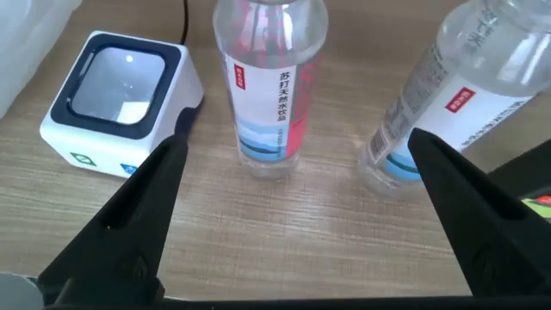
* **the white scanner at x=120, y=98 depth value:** 247 millimeters.
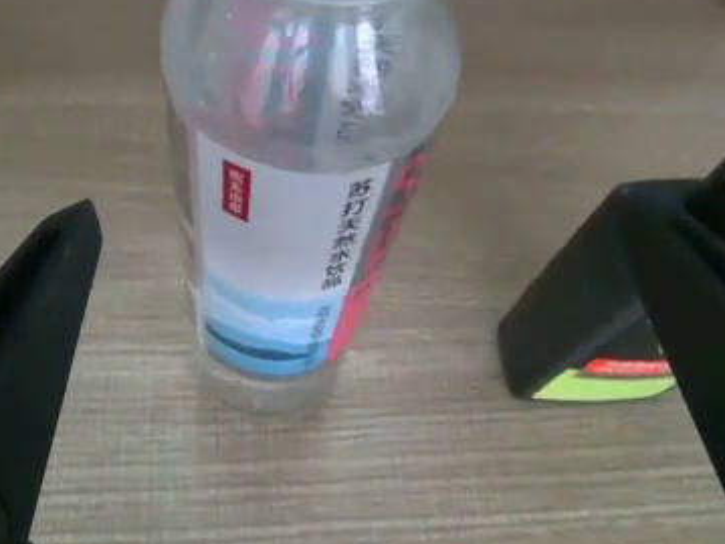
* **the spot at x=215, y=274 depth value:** 163 millimeters.
